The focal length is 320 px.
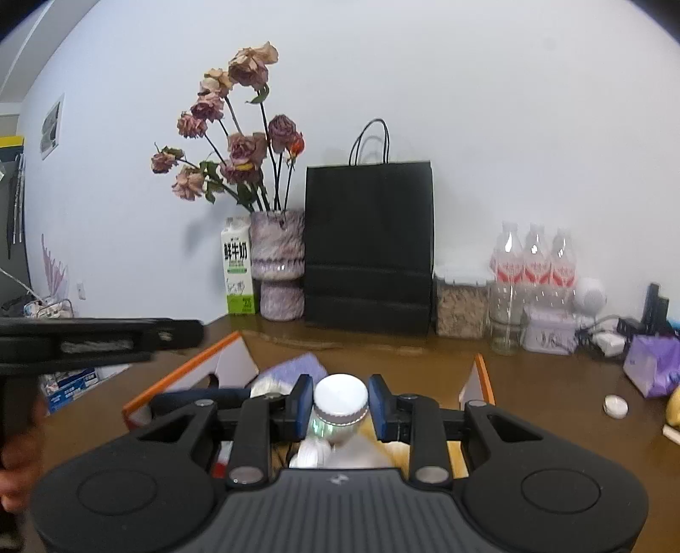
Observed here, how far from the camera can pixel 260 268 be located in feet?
2.211

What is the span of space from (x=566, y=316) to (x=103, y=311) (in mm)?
1699

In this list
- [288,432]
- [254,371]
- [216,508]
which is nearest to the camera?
[216,508]

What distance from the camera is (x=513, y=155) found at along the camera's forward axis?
535 mm

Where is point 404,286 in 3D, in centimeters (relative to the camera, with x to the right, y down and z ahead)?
(11.8, -4.0, 58.6)

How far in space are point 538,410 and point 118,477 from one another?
43.9cm

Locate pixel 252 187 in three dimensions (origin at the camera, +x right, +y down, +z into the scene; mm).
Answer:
(-182, -247, 603)

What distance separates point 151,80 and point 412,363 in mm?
1220

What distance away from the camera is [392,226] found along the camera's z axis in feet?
1.853

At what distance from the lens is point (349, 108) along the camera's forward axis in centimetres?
61.8

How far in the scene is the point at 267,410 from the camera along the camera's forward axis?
0.087 metres

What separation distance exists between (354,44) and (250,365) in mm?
731

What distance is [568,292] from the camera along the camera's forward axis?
1.745ft

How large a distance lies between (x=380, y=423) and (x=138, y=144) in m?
1.221

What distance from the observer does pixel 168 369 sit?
48.3cm

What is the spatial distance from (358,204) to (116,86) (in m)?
1.232

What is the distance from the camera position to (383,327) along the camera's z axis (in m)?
0.620

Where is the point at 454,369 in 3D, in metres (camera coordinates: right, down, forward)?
(0.140, 0.077, 0.369)

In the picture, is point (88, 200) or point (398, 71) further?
point (88, 200)

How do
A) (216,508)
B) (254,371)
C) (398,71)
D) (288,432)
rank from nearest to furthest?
(216,508) < (288,432) < (254,371) < (398,71)

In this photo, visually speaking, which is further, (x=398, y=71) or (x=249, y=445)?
(x=398, y=71)

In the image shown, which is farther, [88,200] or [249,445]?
[88,200]

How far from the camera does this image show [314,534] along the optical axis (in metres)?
0.041
